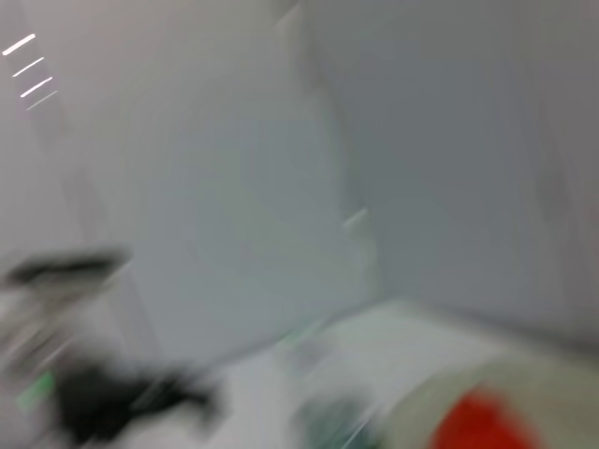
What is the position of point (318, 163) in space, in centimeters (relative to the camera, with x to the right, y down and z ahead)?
(2.2, -10.7, 96.2)

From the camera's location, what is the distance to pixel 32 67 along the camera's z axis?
0.765 metres

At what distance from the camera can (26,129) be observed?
2.520ft

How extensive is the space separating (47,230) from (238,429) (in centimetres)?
38.8

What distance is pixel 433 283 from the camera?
901mm

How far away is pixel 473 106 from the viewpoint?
26.84 inches

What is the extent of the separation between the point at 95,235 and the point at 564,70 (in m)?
0.636

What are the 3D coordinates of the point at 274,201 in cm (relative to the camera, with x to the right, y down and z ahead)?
(-5.2, -4.0, 93.4)

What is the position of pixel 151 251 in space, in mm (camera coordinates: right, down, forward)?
(-233, 38, 857)

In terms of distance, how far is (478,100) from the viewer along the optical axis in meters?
0.669

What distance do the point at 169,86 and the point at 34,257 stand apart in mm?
310

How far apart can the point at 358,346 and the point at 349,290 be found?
0.661ft

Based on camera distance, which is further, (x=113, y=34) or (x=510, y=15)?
(x=113, y=34)

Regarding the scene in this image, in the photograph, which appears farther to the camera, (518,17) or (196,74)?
(196,74)

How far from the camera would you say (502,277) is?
744mm

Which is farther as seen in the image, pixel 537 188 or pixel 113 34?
pixel 113 34

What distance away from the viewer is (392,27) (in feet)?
2.508

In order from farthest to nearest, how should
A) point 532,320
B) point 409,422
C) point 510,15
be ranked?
point 532,320 > point 510,15 > point 409,422

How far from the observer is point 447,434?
0.444m

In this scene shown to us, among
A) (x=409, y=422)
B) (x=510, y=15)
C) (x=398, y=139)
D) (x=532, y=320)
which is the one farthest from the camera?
(x=398, y=139)

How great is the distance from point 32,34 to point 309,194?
46.6 centimetres

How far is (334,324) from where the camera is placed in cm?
92.6

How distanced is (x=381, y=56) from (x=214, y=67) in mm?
256
